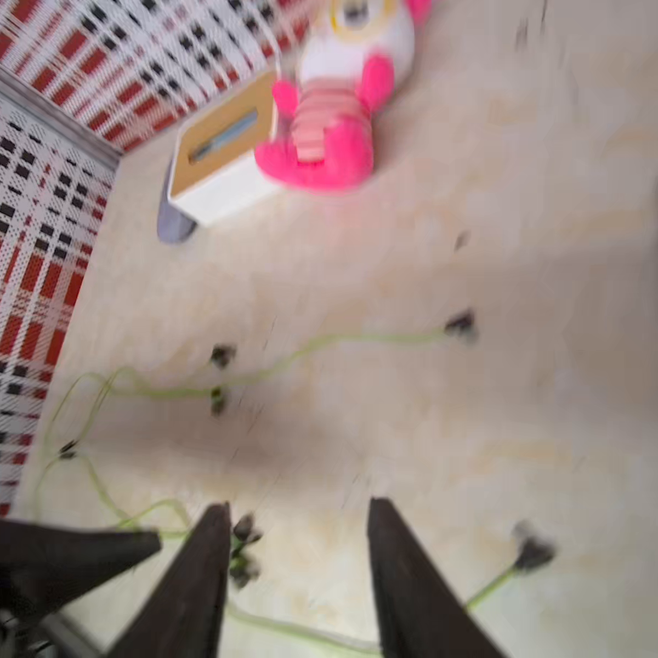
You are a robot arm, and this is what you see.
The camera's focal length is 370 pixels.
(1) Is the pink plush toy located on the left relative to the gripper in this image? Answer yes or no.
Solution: No
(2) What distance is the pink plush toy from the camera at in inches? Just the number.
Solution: 13.0
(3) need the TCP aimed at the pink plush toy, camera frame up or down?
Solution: up
